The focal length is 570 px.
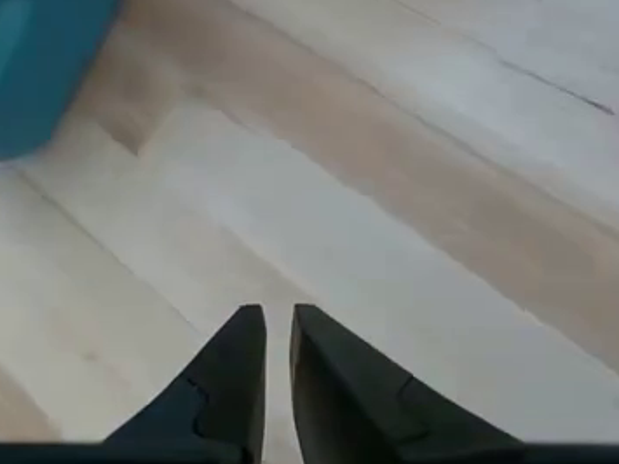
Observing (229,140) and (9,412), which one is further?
(9,412)

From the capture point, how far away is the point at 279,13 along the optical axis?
0.768 ft

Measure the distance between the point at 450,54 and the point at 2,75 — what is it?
173mm

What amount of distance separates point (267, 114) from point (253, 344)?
164mm

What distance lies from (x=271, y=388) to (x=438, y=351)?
70 mm

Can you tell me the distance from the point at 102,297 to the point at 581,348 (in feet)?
0.66

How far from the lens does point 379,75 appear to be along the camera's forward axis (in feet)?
0.73

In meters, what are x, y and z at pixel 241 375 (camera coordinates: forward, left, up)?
(0.074, 0.009, -0.019)

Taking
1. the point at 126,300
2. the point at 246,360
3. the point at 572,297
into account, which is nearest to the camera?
the point at 246,360

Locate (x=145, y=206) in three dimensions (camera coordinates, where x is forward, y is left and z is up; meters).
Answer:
(0.255, 0.076, 0.012)

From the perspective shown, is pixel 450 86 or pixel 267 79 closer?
pixel 450 86

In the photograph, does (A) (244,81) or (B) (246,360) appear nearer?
(B) (246,360)

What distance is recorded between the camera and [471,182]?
214mm

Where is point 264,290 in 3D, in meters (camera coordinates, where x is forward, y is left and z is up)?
(0.239, 0.020, -0.025)

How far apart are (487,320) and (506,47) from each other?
0.10m

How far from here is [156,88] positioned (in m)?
0.25

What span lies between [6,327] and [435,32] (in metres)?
0.25

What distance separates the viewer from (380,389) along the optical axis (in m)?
0.07

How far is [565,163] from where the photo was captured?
20.5 cm

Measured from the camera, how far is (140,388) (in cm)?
25.8

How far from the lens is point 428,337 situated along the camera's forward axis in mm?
220

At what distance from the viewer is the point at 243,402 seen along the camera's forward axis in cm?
6.8

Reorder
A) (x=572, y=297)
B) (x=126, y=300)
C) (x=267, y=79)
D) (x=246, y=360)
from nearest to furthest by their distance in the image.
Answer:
1. (x=246, y=360)
2. (x=572, y=297)
3. (x=267, y=79)
4. (x=126, y=300)
